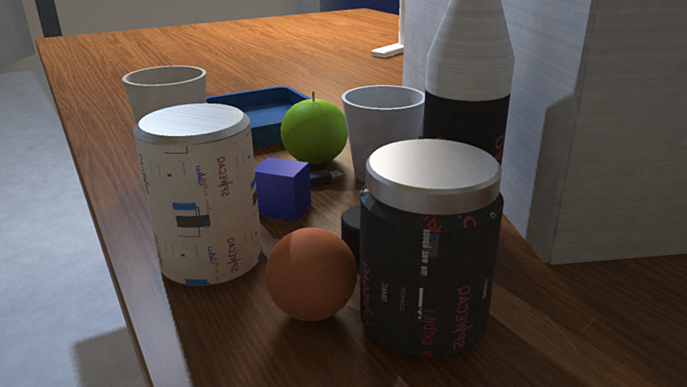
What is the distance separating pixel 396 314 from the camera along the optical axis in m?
0.29

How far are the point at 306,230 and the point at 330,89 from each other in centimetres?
52.2

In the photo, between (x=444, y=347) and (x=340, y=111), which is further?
(x=340, y=111)

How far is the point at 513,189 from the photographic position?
0.44 metres

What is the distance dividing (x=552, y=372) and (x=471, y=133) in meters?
0.16

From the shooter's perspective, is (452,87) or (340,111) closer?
(452,87)

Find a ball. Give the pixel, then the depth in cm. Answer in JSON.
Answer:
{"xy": [310, 274], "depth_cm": 30.7}

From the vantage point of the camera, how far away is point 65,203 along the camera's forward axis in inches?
85.43

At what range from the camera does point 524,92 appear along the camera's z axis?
16.03 inches

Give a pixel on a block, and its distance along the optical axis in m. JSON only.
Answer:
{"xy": [283, 188], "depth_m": 0.441}

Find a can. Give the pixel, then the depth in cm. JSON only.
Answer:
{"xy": [201, 192], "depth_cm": 33.6}

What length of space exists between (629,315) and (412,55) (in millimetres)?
481

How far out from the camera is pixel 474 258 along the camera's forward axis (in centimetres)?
27.8

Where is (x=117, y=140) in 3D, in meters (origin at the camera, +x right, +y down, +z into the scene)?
(-0.263, -0.061, 0.630)

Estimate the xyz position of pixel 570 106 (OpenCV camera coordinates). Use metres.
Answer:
(0.144, -0.055, 0.344)

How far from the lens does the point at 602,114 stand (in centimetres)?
34.3

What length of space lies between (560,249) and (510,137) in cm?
10.2

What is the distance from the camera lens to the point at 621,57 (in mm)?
328

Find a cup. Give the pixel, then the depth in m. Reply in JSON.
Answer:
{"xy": [380, 121], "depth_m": 0.475}

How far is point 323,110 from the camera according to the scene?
529 millimetres

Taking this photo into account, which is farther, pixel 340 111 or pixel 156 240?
pixel 340 111
